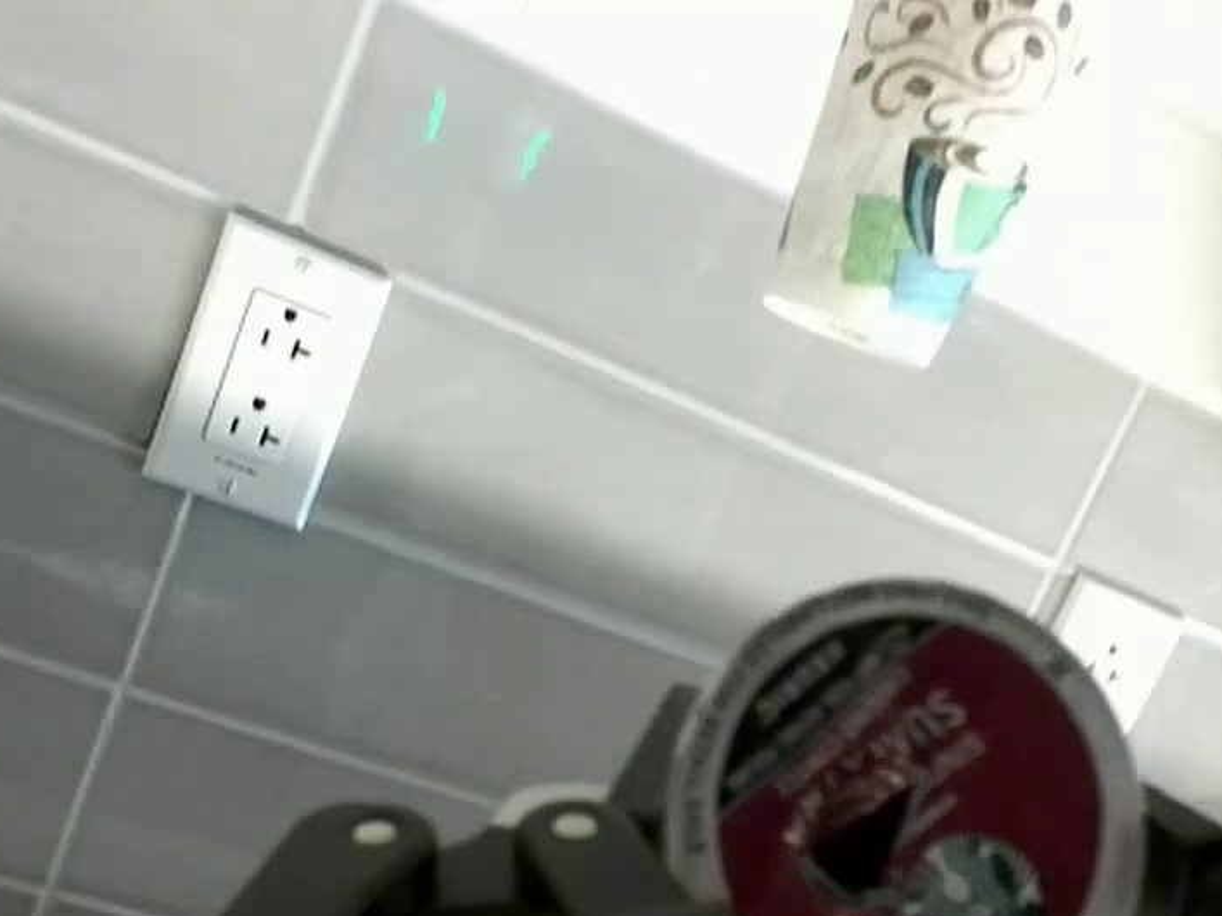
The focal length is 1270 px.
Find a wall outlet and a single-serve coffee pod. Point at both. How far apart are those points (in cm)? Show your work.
Wall outlet: pixel (287, 313), depth ≈ 52.3 cm
Single-serve coffee pod: pixel (903, 788), depth ≈ 14.2 cm
Difference in the image plane ≈ 21.9 cm
Depth difference = 52.3 - 14.2 = 38.1 cm
Distance = √(difference in the image plane² + depth difference²) = √(21.9² + 38.1²) = 43.9 cm
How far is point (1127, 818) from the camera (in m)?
0.123
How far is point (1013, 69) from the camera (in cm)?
38.1
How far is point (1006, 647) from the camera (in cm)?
14.4
